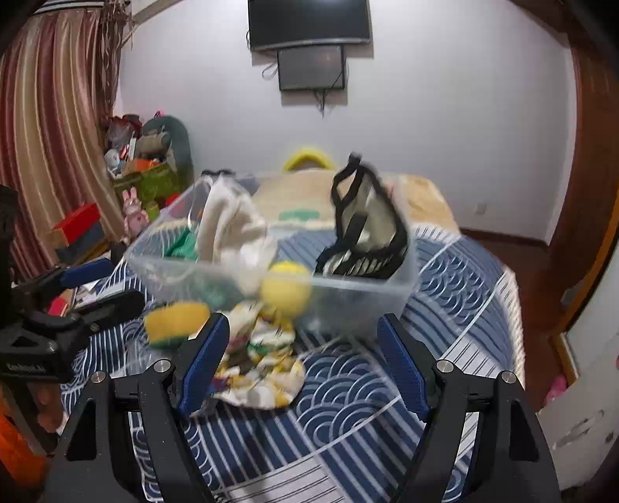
**Would you say the navy wave-pattern cover at pixel (x=359, y=397) or the point at (x=235, y=202) is farther from the camera?**
The point at (x=235, y=202) sits farther back.

**Could you estimate how far the point at (x=436, y=190) is from the camera?**
It's roughly 75.1 cm from the lens.

**depth of the point at (x=366, y=435)**
I'd say 12.8 cm.

**dist the navy wave-pattern cover at pixel (x=359, y=397) to the point at (x=204, y=63)?**
Straight line: 191.4 cm.

**How much farther into the scene does the point at (x=423, y=195) lie than the point at (x=248, y=441)?**
by 59.7 cm

**distance from camera to the point at (x=159, y=121)?**
The depth is 135.3 cm.

